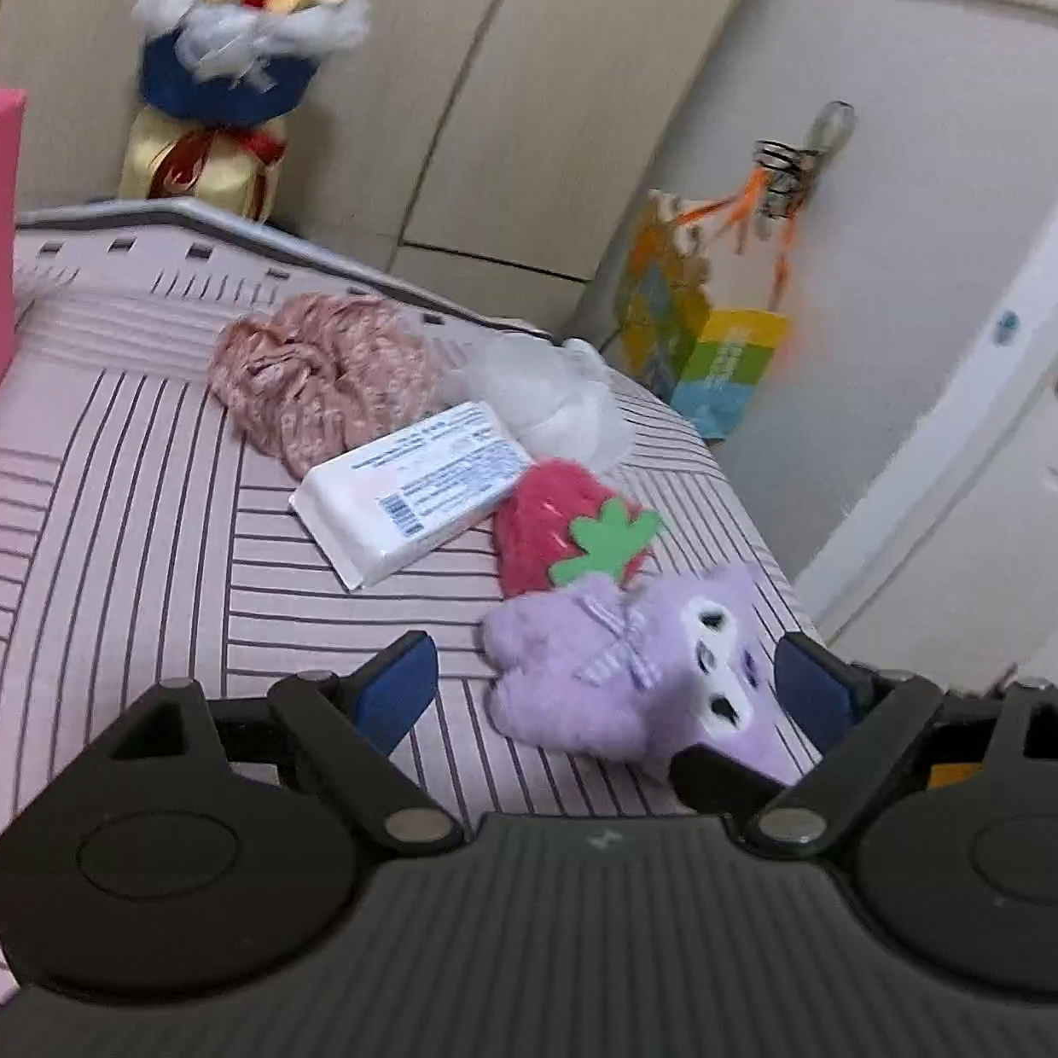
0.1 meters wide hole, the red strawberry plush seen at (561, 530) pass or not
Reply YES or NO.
YES

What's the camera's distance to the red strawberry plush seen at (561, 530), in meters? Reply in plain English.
Measured from the camera, the red strawberry plush seen at (561, 530) is 0.224 meters away.

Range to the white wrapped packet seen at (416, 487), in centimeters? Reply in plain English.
Seen from the camera, the white wrapped packet seen at (416, 487) lies at a depth of 21.4 centimeters.

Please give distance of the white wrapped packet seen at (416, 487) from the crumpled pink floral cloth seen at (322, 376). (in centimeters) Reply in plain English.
Measured point to point, the white wrapped packet seen at (416, 487) and the crumpled pink floral cloth seen at (322, 376) are 6.0 centimeters apart.

